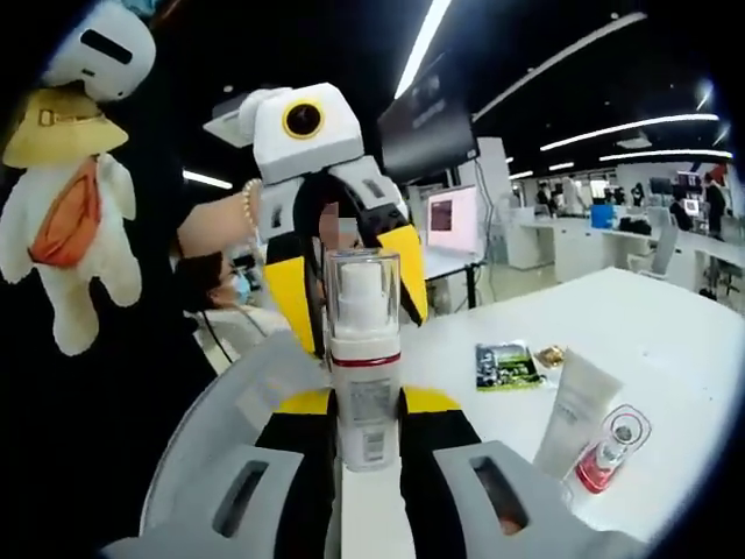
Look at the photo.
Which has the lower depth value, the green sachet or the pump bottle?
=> pump bottle
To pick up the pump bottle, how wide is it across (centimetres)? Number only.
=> 2.7
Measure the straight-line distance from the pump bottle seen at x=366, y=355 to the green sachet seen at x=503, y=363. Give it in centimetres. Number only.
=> 43.1
